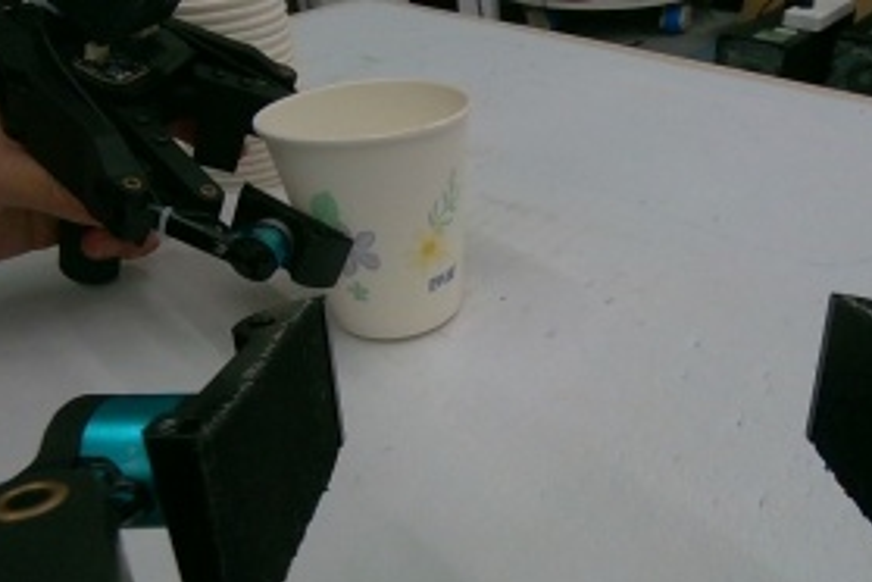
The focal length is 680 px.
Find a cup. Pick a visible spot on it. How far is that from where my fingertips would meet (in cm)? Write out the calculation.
Where the fingertips would meet: pixel (574, 427), depth ≈ 11.2 cm
Cup: pixel (382, 201), depth ≈ 22.6 cm
Forward = object depth − fingertip depth = 22.6 − 11.2 = 11.4 cm
Right of the fingertips ≈ -5.4 cm
Down from the fingertips ≈ -6.6 cm
Distance = √(forward² + right² + down²) = √(11.4² + (-5.4)² + (-6.6)²) = 14.2 cm
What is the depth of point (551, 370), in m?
0.249
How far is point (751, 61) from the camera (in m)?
1.544
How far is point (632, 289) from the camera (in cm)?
28.5
